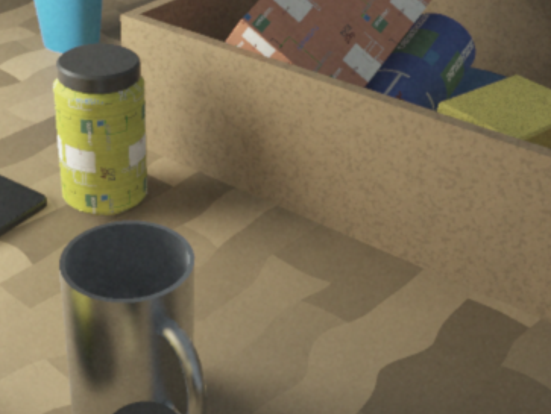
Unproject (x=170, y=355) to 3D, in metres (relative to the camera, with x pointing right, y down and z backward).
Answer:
(-0.056, 0.079, -0.475)

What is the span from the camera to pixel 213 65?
68.7cm

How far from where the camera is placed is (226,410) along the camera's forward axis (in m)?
0.529

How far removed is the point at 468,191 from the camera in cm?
60.4

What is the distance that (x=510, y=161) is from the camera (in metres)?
0.576

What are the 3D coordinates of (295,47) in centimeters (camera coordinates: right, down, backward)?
(1.5, -12.0, -66.3)

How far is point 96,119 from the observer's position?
24.93 inches

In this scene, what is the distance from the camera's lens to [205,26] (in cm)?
80.9

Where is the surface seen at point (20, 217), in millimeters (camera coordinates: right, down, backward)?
(-195, 8, -667)

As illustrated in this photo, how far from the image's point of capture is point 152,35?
71.1 centimetres

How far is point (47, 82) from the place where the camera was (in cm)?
87.6

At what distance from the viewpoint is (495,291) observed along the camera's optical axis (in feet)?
2.061
